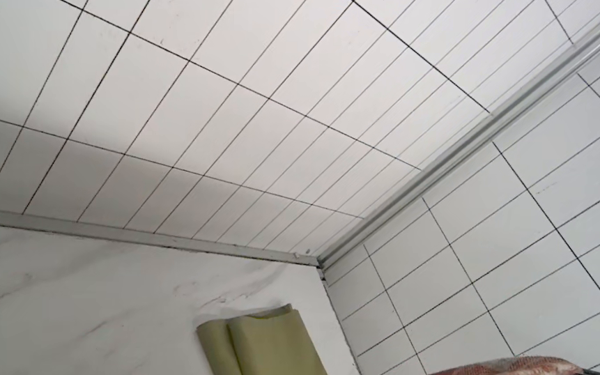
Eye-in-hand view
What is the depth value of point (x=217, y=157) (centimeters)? It's roughly 71.3 cm from the lens.
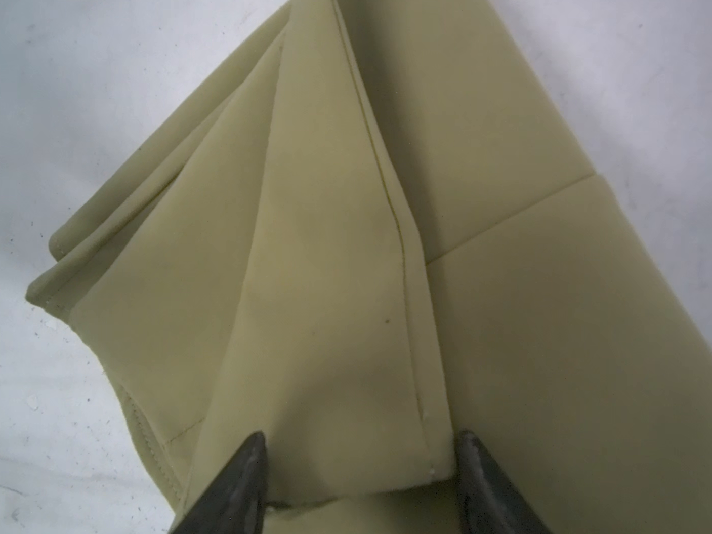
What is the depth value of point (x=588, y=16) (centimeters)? It's roughly 10.6 cm from the lens.
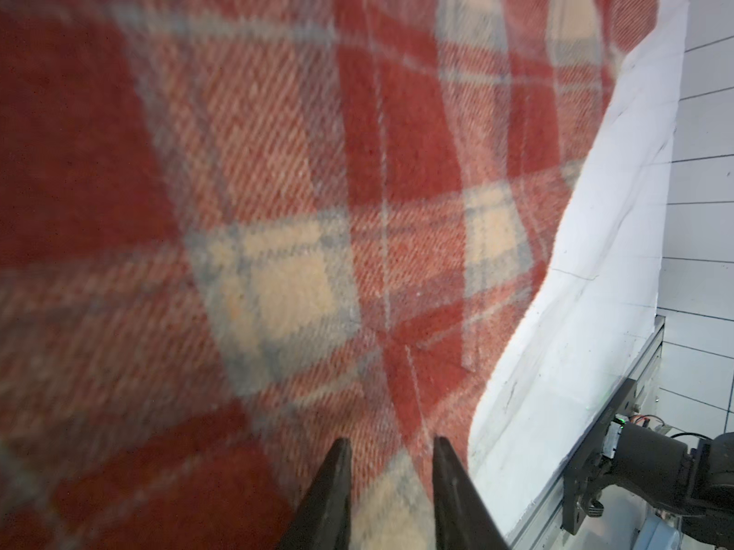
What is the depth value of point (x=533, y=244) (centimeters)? It's roughly 17.5 cm from the lens.
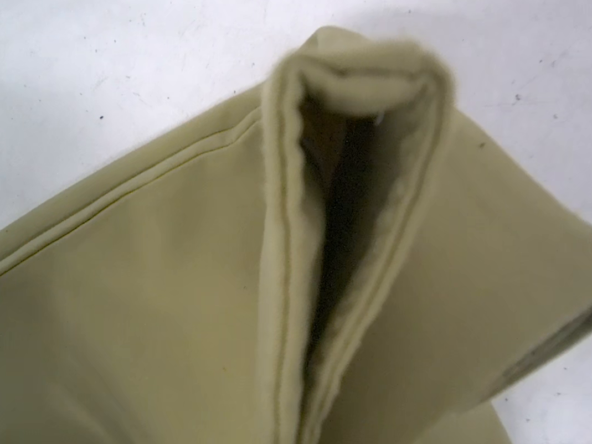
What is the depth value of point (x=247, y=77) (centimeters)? It's roughly 19.9 cm from the lens.
